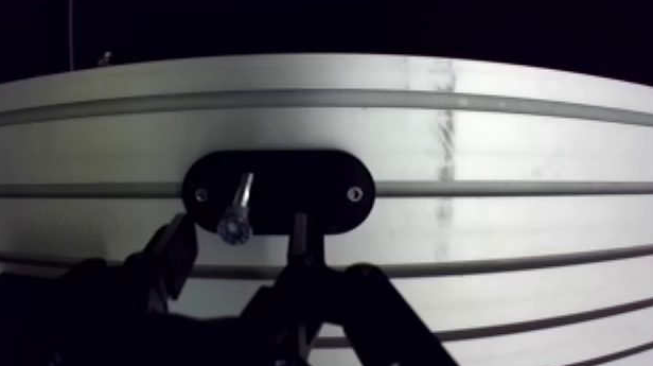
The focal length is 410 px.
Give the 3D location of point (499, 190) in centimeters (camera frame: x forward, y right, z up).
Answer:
(23.1, 10.5, -0.4)

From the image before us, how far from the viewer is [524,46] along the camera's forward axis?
212mm

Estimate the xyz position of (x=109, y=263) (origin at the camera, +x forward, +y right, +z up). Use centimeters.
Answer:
(22.8, -13.7, -5.1)

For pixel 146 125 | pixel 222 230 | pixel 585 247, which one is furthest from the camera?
pixel 585 247

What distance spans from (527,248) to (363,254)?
0.11 meters

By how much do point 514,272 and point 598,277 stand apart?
0.261 ft

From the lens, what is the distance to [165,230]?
0.15 m

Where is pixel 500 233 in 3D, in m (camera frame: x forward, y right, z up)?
(0.233, 0.108, -0.031)

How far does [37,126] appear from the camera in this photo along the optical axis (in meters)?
0.21

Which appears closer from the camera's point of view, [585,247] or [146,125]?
[146,125]

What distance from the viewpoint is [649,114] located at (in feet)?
0.73

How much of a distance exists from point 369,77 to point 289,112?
0.05m

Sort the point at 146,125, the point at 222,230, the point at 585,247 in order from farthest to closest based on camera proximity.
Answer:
1. the point at 585,247
2. the point at 146,125
3. the point at 222,230

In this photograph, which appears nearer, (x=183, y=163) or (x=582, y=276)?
(x=183, y=163)

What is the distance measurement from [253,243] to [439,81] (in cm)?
13.9

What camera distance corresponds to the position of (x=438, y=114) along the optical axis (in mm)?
217

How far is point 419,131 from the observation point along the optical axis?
0.718 ft

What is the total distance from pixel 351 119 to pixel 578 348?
253 millimetres

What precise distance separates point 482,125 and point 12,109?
11.70 inches

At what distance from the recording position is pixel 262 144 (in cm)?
21.8

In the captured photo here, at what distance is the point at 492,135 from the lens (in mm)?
221

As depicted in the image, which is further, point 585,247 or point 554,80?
point 585,247

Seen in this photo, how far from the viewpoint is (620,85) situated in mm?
217
